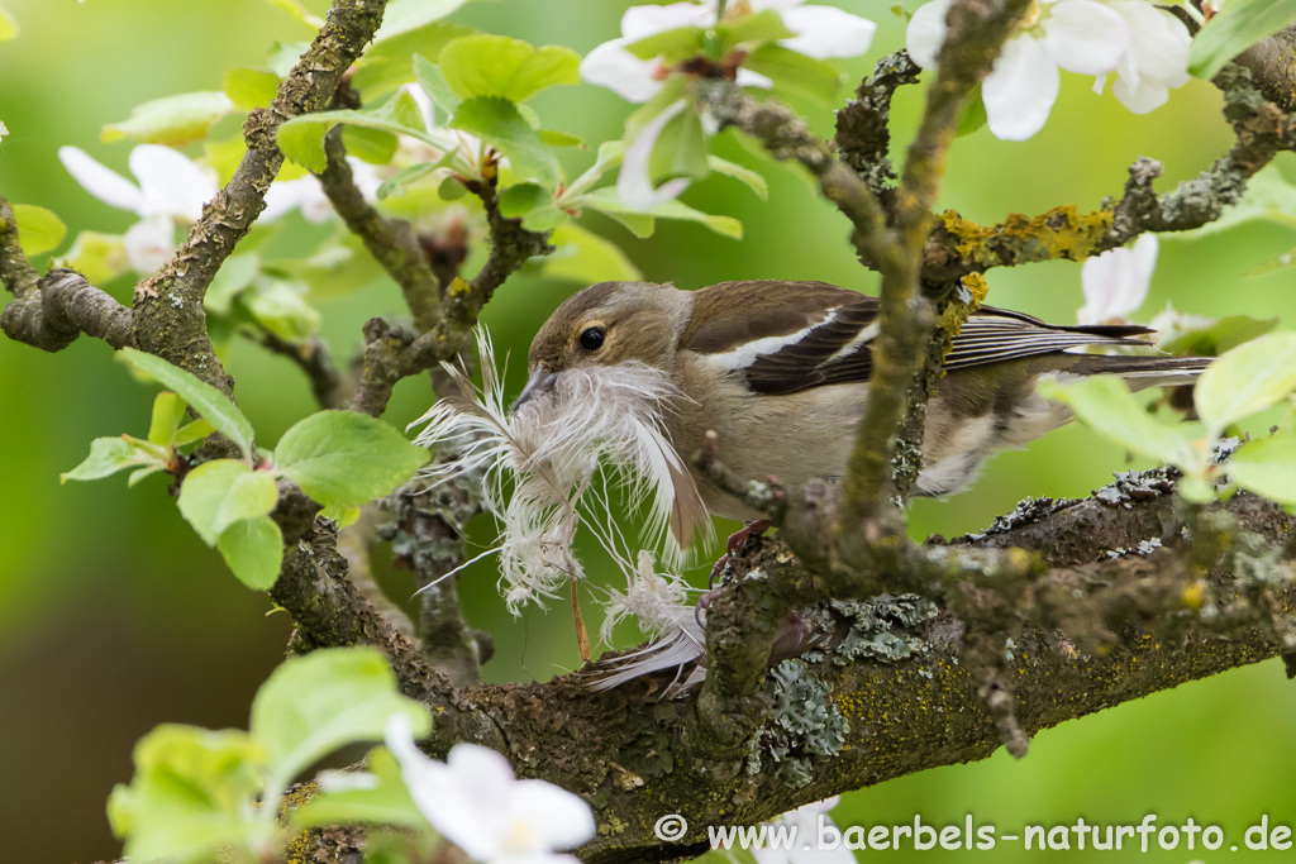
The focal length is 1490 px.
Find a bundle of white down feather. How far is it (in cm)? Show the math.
Location: (577, 491)
Edges: (476, 333), (694, 659)
Size in pixels = sqrt((694 - 476)^2 + (659 - 333)^2) = 392 px
Actual size ≈ 7.0 cm
Distance = focal length * actual size / size in pixels = 1490 * 7.0 / 392 = 26.6 cm
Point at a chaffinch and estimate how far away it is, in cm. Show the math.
Location: (814, 378)
Edges: (529, 368), (1197, 373)
Size in pixels = sqrt((1197 - 529)^2 + (373 - 368)^2) = 668 px
Actual size ≈ 14.7 cm
Distance = focal length * actual size / size in pixels = 1490 * 14.7 / 668 = 32.8 cm
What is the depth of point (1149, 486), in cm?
28.2
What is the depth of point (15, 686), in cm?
39.1
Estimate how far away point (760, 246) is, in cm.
39.2
